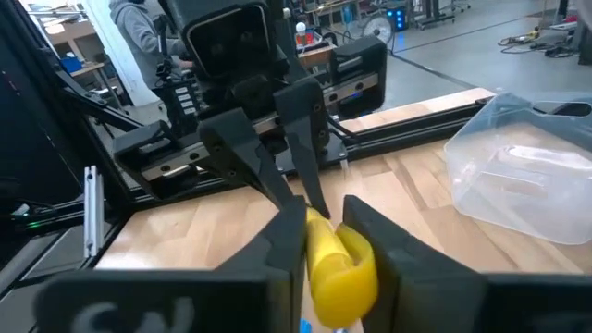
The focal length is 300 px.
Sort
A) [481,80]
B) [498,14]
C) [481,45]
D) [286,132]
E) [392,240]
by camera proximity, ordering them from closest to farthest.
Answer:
1. [392,240]
2. [286,132]
3. [481,80]
4. [481,45]
5. [498,14]

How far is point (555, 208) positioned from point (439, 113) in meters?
0.296

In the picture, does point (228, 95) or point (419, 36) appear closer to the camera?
point (228, 95)

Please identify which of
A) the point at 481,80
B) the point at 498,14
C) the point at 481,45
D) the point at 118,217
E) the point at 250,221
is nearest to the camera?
the point at 250,221

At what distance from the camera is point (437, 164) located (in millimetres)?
454

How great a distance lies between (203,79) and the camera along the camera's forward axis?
0.199 m

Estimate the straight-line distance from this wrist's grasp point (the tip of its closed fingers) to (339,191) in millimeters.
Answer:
357

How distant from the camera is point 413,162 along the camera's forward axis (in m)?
0.477

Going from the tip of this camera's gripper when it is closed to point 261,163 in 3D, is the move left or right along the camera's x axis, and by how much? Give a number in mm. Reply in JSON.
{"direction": "left", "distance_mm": 32}

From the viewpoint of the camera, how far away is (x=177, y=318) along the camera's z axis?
0.036 metres

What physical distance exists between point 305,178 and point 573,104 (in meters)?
0.455

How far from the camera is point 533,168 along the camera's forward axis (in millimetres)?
394

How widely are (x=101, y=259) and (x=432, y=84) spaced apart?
9.446ft

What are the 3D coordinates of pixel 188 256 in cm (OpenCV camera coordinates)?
(-15.1, 12.4, 41.6)

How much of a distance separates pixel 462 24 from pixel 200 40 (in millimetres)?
4843

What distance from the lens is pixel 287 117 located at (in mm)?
194

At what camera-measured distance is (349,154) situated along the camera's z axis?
526 mm

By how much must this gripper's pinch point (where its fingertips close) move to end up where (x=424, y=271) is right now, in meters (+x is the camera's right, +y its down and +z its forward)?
(0.014, 0.002, -0.051)

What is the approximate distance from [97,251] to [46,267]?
92mm

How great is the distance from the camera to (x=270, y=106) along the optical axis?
209 millimetres

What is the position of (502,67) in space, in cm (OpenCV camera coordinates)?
(186.8, -90.0, 269.3)

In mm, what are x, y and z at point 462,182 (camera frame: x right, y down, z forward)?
(190, 18, 343)

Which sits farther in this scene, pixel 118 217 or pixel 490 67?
pixel 490 67

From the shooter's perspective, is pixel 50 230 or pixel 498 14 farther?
pixel 498 14

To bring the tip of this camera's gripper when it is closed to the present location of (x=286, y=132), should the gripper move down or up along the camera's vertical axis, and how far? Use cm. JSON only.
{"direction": "up", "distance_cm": 4.0}

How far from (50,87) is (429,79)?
3014 millimetres

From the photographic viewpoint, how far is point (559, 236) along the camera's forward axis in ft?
0.938
